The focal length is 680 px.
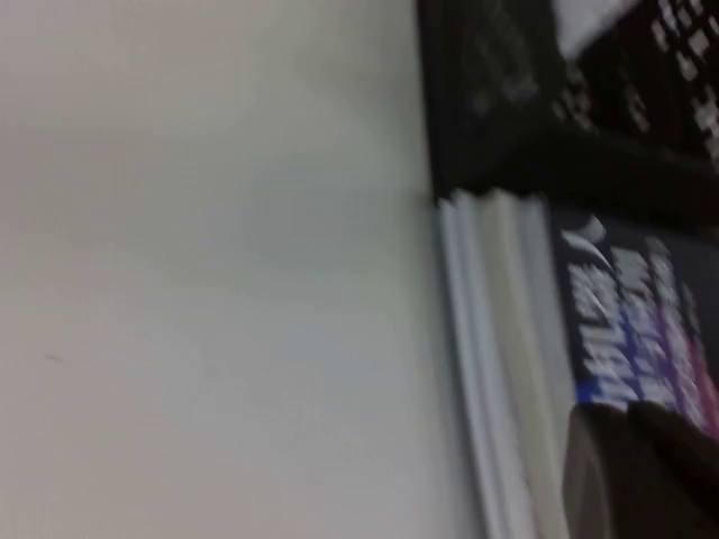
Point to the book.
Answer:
(640, 326)

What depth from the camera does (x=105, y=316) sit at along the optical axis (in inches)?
11.55

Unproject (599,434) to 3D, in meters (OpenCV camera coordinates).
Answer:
(0.035, 0.022, 0.098)

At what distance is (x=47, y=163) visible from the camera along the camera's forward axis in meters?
0.308

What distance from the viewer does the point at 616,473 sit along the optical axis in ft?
0.283

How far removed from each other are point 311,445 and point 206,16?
249mm

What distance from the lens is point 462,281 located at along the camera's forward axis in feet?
1.191

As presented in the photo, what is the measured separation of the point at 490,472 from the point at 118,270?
199 mm

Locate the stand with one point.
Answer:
[494, 101]

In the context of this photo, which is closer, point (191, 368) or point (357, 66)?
point (191, 368)

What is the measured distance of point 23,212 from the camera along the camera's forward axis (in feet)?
0.963

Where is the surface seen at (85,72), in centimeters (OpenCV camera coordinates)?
(-13.3, -10.2, 33.7)

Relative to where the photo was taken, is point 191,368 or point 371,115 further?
point 371,115

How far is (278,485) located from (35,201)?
0.533 ft

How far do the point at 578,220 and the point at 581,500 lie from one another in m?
0.309

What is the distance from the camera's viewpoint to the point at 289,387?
0.310 meters

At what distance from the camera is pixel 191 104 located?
361mm

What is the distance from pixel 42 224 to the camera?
29.6 centimetres
